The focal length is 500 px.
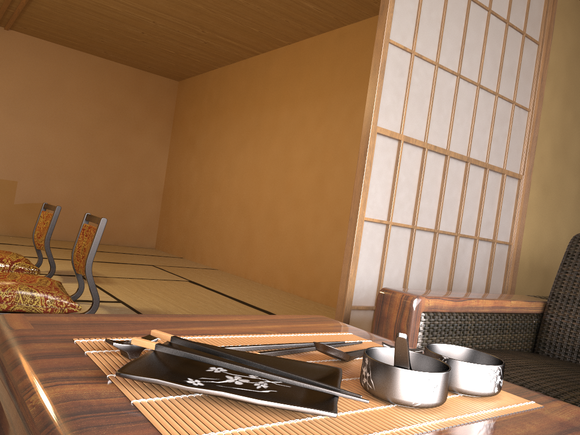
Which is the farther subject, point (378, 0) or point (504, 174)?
point (378, 0)

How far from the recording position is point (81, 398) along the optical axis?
378mm

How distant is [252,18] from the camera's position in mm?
4684

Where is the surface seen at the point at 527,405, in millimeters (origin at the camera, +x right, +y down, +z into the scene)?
(246, 184, 521)

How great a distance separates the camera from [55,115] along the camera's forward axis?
6.47 meters

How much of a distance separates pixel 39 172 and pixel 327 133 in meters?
4.00

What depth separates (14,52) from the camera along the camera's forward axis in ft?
20.1

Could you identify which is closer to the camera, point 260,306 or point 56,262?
point 260,306

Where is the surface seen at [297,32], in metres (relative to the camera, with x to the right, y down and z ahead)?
(0.07, -1.89, 4.87)

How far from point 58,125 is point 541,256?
19.8ft

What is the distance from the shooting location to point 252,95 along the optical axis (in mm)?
5705

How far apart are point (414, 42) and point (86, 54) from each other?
19.8 feet

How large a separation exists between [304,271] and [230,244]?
1.39 m

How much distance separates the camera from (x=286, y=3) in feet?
14.0

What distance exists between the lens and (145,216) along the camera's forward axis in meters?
7.31

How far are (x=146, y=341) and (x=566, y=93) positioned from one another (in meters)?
2.60

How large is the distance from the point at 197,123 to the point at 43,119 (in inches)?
76.2

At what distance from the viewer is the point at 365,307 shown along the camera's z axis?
1.68 meters

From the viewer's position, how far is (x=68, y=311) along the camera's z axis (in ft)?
8.34

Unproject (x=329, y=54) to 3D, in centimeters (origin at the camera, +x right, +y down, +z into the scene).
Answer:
(37, -162, 469)

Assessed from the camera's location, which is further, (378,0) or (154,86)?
(154,86)

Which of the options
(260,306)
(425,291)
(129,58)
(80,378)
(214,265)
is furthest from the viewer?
(129,58)

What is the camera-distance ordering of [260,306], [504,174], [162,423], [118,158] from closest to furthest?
[162,423] → [504,174] → [260,306] → [118,158]
